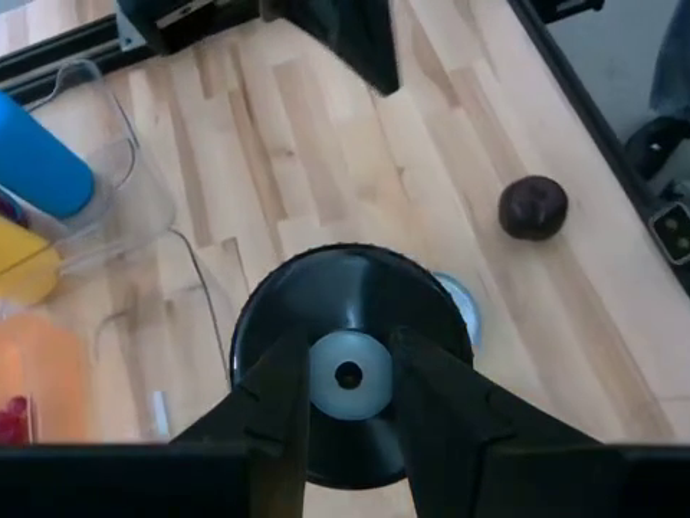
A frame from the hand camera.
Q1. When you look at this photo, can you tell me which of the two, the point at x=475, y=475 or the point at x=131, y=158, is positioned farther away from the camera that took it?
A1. the point at x=131, y=158

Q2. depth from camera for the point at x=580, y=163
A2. around 458 mm

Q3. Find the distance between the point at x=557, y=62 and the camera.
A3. around 497 mm

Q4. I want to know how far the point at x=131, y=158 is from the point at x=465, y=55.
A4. around 390 mm

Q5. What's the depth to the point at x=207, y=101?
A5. around 535 mm

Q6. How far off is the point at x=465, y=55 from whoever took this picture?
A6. around 516 mm

